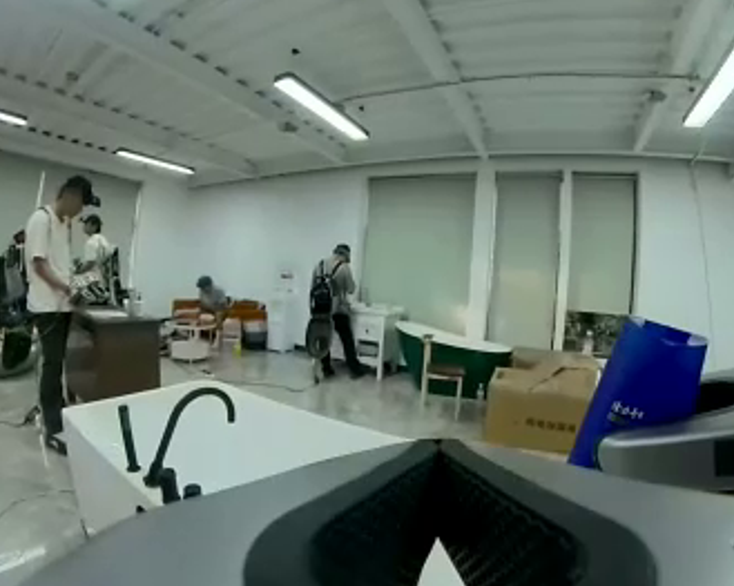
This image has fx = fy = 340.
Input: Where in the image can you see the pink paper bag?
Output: Not visible
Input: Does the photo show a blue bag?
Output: Yep
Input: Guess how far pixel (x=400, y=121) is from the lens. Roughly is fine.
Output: 3.6 metres
